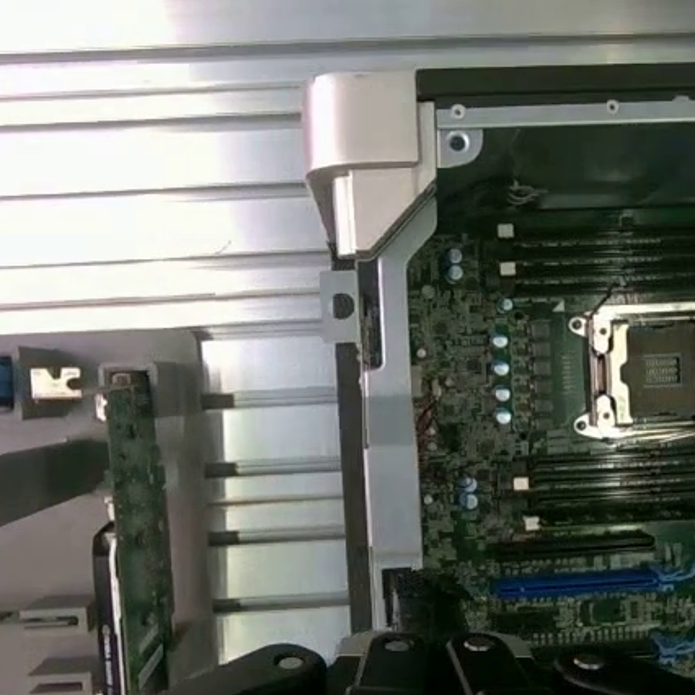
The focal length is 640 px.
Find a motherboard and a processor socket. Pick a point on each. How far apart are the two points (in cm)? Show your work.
Motherboard: at (661, 407), depth ~ 35.5 cm
Processor socket: at (661, 356), depth ~ 35.5 cm
Gap in the image plane ~ 2.8 cm
Depth gap = 35.5 - 35.5 = 0.0 cm
Distance = sqrt(gap in the image plane**2 + depth gap**2) = sqrt(2.8**2 + 0.0**2) = 2.8 cm
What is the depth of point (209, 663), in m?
0.370
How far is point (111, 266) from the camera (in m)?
0.367
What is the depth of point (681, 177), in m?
0.302
